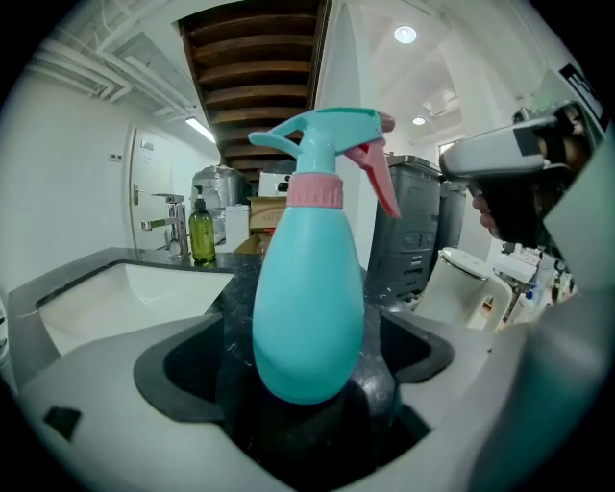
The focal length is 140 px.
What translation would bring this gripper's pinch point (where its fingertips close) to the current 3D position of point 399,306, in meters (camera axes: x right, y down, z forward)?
(0.139, 0.045, 0.091)

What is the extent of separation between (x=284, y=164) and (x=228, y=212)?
630 millimetres

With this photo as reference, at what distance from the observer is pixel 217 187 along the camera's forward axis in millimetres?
1209

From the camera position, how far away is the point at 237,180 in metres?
1.33

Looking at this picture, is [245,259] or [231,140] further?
[231,140]

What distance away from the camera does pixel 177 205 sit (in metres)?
0.30

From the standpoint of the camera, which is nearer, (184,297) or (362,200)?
(184,297)

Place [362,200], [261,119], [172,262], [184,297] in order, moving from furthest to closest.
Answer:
[261,119] → [362,200] → [172,262] → [184,297]

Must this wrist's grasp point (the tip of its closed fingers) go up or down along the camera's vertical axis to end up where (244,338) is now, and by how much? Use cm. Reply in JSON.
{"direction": "down", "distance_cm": 5.1}

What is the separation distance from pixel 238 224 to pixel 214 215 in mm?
547

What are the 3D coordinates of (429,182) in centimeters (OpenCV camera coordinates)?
(76.7, -39.9, 71.7)

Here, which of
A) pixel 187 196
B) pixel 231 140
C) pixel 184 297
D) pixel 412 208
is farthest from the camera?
pixel 187 196

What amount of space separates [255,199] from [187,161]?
304.2 cm

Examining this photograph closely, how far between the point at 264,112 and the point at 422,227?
6.496 feet

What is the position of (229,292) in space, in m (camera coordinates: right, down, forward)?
(-0.132, 0.080, 0.220)

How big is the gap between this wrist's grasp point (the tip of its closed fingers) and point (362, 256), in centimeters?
60.5

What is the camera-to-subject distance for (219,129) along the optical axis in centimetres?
145.6

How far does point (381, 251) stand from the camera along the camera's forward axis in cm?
81.4

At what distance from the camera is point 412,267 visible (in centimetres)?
83.3

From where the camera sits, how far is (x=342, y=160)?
76.4cm

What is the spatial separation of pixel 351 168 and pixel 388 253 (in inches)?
20.57

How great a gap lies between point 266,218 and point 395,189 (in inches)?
33.65

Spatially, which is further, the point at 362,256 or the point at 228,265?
the point at 362,256

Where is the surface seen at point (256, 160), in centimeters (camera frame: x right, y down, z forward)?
(-82.5, -134.6, 205.7)

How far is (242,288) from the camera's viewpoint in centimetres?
23.6

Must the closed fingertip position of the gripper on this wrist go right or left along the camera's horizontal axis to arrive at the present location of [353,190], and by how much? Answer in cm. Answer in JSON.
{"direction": "right", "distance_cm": 20.5}

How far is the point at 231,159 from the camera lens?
6.449ft
